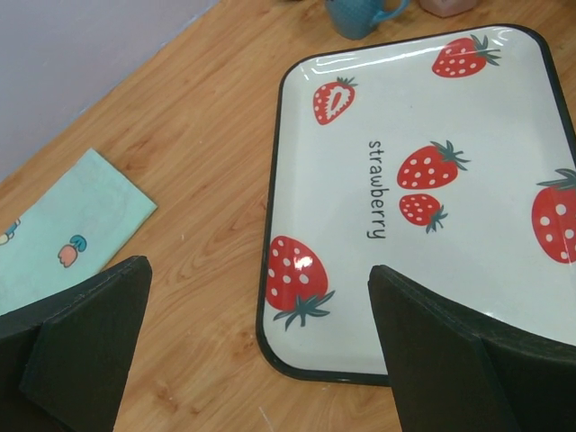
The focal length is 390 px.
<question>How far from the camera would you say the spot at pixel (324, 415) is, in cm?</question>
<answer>30.8 centimetres from the camera.</answer>
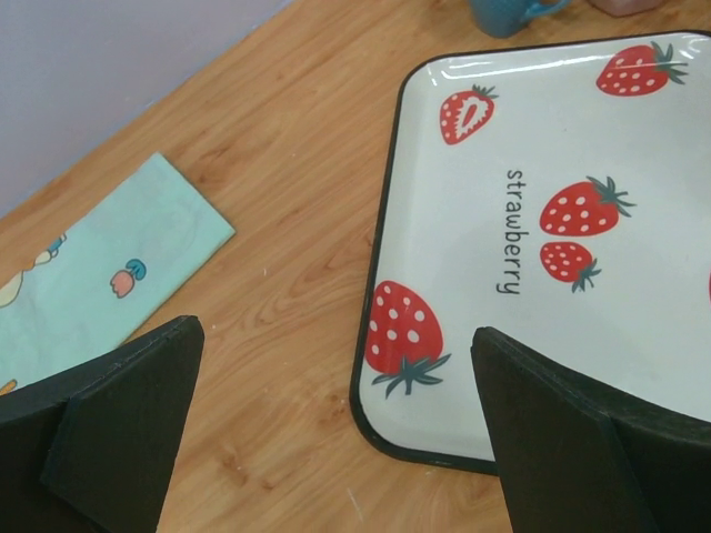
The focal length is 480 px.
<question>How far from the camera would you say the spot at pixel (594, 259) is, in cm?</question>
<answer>34.7 centimetres from the camera.</answer>
